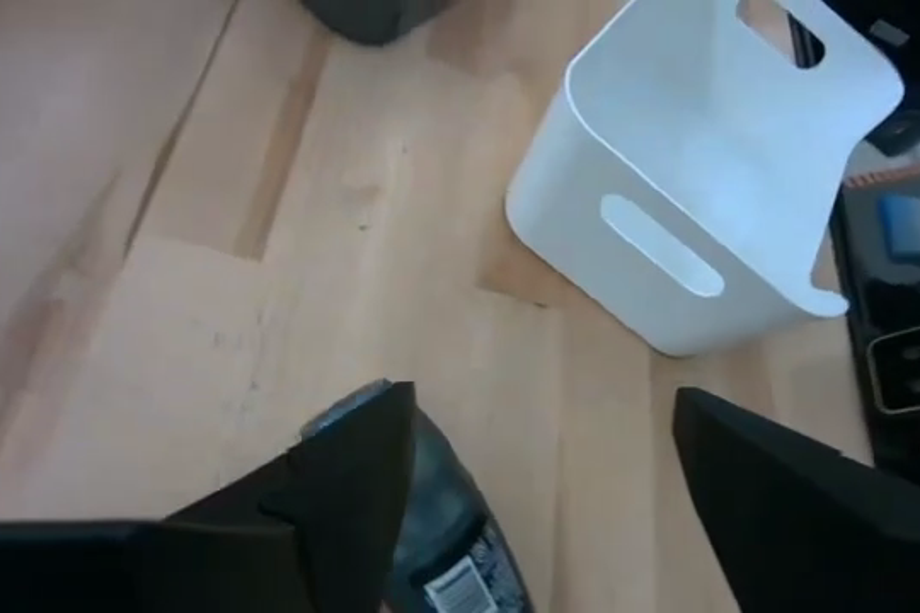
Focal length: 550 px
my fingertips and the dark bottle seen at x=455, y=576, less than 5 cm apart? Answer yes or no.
No
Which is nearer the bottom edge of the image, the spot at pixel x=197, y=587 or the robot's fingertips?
The spot at pixel x=197, y=587
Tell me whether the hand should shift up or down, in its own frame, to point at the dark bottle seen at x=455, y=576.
Down
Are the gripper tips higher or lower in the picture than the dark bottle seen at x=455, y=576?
Higher
